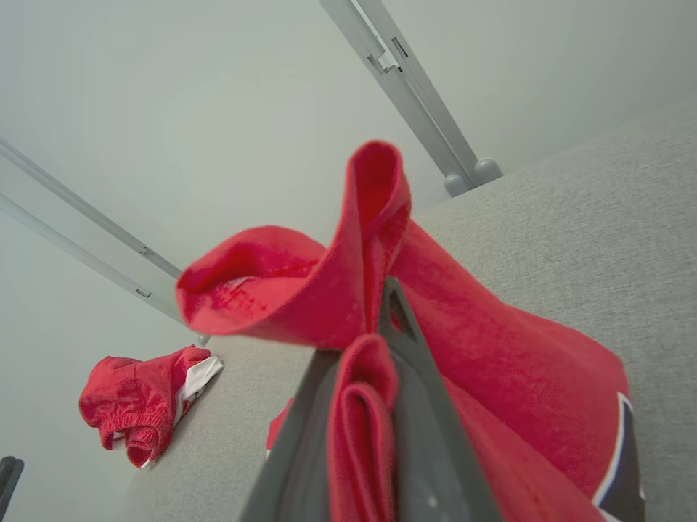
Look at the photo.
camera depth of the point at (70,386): 85 cm
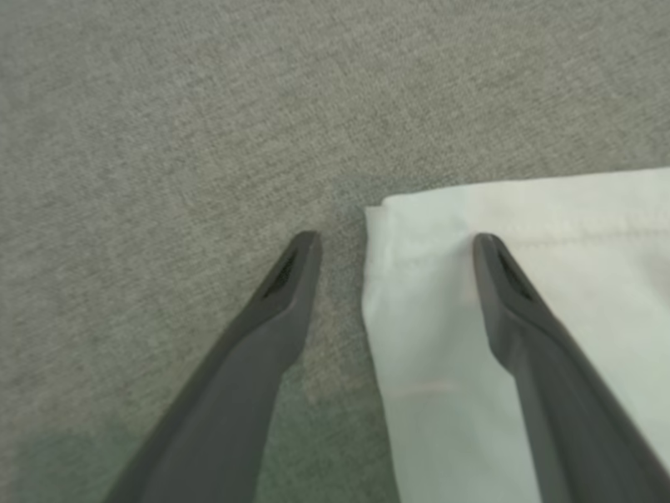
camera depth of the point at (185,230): 10 cm
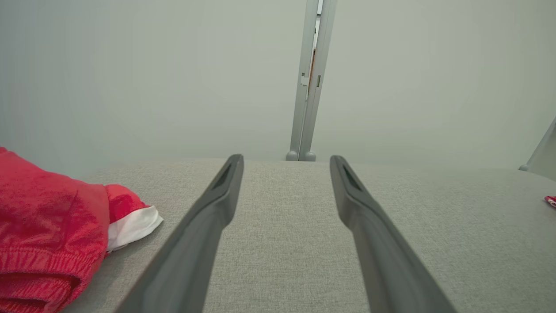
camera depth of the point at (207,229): 7 cm
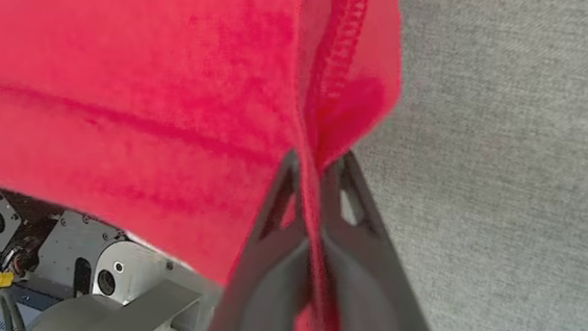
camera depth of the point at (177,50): 16 cm
